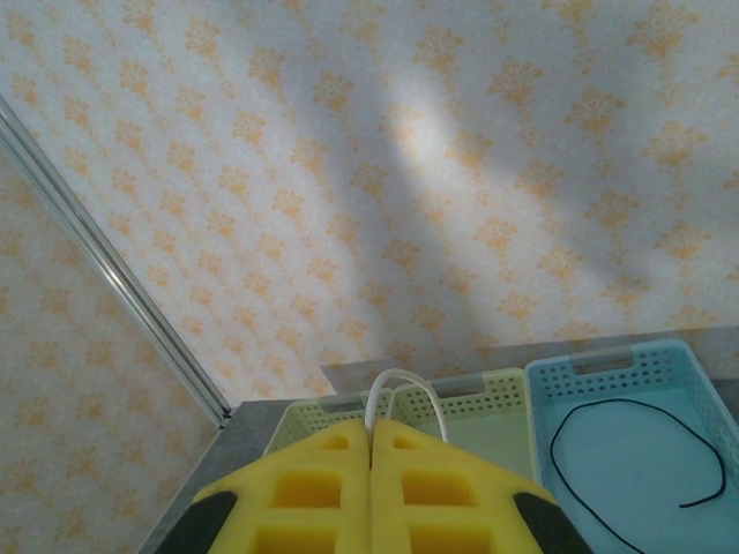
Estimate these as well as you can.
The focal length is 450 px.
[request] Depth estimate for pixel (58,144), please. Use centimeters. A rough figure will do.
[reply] 77 centimeters
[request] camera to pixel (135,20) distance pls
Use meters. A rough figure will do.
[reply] 0.60 meters
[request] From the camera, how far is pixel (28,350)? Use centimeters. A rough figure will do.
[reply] 74 centimeters
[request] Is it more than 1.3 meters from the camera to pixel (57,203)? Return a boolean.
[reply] false
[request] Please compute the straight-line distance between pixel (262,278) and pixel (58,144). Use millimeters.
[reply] 418 millimeters
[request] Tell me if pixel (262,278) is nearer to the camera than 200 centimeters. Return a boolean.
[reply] true
